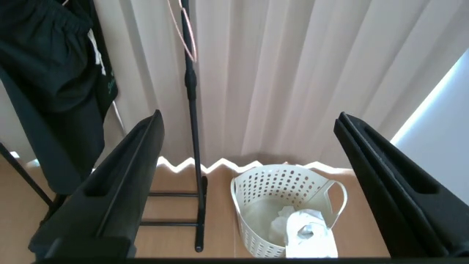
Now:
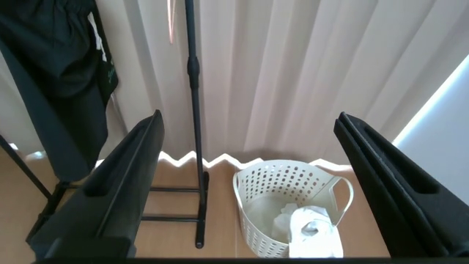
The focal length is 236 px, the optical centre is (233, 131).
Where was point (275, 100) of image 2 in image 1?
[270, 106]
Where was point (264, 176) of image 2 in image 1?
[261, 180]
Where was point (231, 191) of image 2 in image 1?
[228, 196]
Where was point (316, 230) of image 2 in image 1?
[312, 233]
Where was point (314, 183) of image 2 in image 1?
[310, 187]
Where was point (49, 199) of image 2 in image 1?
[50, 206]
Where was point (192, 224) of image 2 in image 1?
[191, 228]
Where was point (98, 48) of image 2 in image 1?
[97, 62]
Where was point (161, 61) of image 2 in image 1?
[158, 71]
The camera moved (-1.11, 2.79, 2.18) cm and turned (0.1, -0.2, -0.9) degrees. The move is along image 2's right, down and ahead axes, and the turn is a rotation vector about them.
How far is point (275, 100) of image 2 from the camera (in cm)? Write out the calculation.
Match in image 1: (270, 106)
Lens distortion: small
Corrected for the turn = (270, 106) rotated by (-0.1, 0.2, 0.9) degrees = (271, 107)
Disparity in y = 107 − 100 = 7 px, too small to triangulate
Depth by eye ≈ 109.0 cm
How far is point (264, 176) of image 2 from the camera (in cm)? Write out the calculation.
Match in image 1: (261, 180)
Lens distortion: small
Corrected for the turn = (261, 180) rotated by (-0.1, 0.2, 0.9) degrees = (261, 181)
Disparity in y = 181 − 176 = 5 px, too small to triangulate
Depth by eye ≈ 112.6 cm
